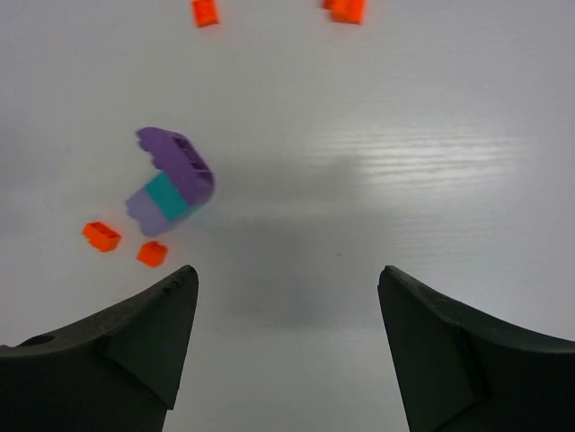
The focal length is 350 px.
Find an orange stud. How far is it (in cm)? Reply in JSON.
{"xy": [204, 20], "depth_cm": 24.9}
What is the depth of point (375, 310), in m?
0.266
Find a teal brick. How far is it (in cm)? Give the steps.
Location: (160, 189)
Endpoints: (153, 179), (181, 216)
Size in the image = √((181 - 153)² + (216 - 179)²) = 46 px
True size ≈ 3.2 cm
Distance from the camera = focal length · true size / size in the image = 350 · 3.2 / 46 = 24.3 cm
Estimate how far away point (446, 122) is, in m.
0.243
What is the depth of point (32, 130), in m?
0.285
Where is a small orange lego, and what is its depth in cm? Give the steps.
Location: (104, 238)
Endpoints: (85, 226), (116, 247)
Size in the image = √((116 - 85)² + (247 - 226)²) = 37 px
True size ≈ 2.8 cm
Distance from the camera = focal length · true size / size in the image = 350 · 2.8 / 37 = 26.5 cm
